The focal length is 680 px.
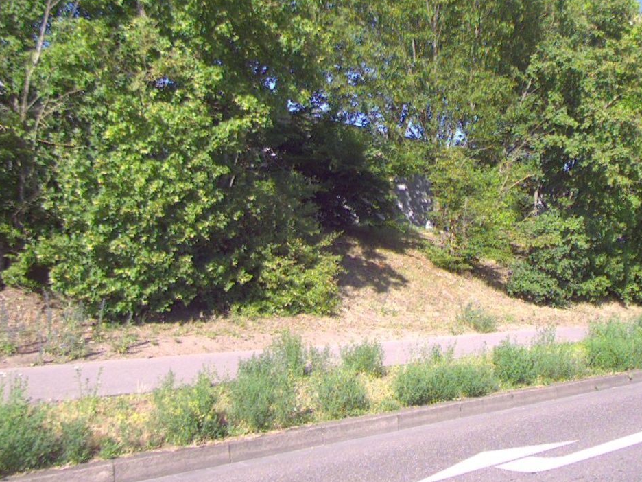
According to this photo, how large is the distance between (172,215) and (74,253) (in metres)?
1.69

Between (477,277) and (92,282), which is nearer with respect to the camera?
(92,282)

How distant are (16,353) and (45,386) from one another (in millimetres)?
1735

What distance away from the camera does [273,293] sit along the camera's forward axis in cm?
1262

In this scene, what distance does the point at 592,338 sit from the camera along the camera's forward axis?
12479mm

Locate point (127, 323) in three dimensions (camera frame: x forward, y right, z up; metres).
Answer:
(9.65, -2.75, -1.14)

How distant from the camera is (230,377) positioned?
26.6 ft

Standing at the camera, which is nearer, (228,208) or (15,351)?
(15,351)

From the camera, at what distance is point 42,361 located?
8670 mm

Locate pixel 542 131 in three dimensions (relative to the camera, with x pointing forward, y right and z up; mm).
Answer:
(16383, 5314, 2513)

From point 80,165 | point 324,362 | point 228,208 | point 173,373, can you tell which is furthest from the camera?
point 228,208

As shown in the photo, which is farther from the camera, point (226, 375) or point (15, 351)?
point (15, 351)

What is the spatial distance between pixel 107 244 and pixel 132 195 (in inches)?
31.7

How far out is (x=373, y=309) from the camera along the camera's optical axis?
46.8 ft

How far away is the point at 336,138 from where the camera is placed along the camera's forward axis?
17721 millimetres

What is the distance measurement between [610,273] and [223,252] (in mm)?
12990

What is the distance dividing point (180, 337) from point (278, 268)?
2632 mm

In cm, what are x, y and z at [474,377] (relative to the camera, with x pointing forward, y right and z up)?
(777, 177, -152)

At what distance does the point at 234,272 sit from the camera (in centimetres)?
1172

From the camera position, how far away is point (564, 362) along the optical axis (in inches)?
360

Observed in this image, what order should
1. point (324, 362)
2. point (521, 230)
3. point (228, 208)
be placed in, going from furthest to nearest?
point (521, 230) > point (228, 208) > point (324, 362)

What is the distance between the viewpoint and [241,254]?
1231 cm

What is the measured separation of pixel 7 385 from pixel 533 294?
1486 cm
